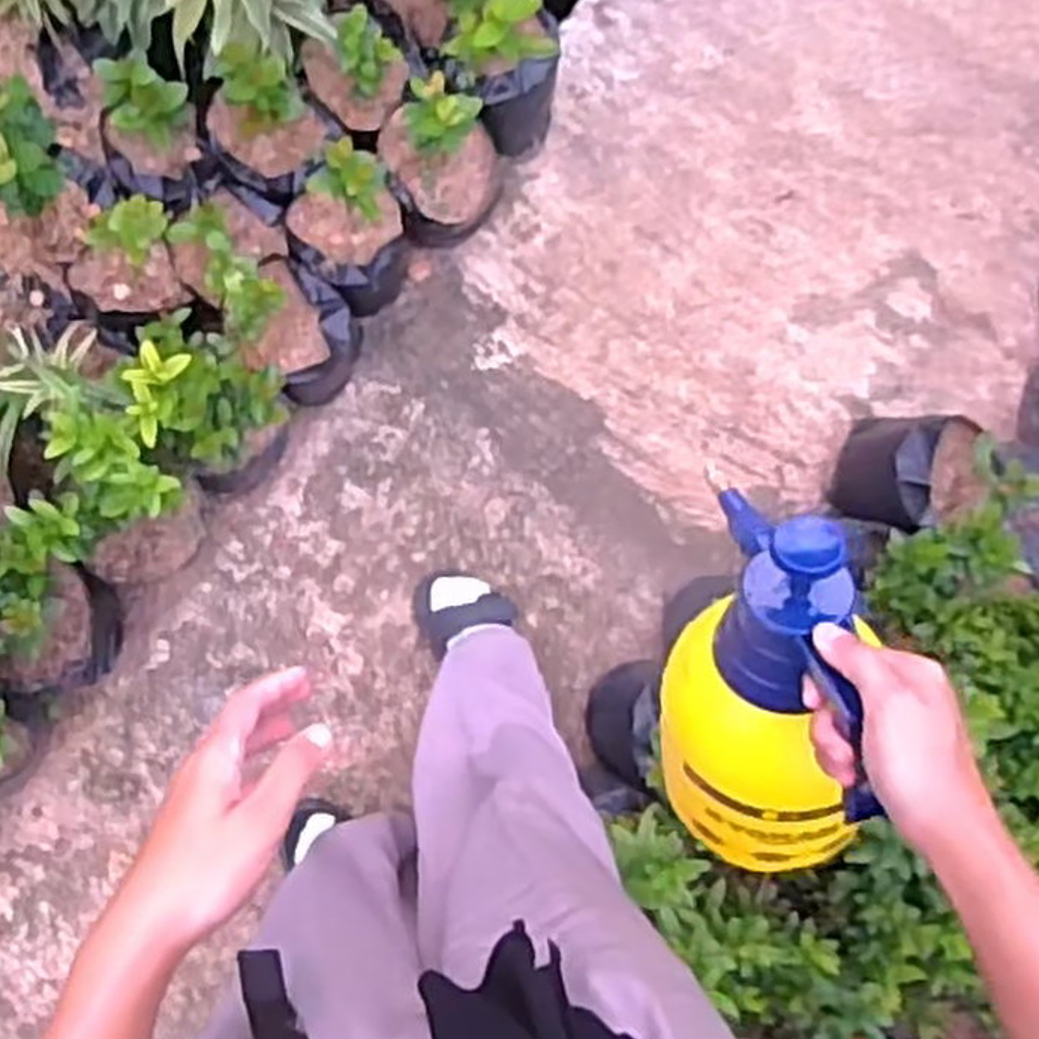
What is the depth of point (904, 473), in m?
1.204
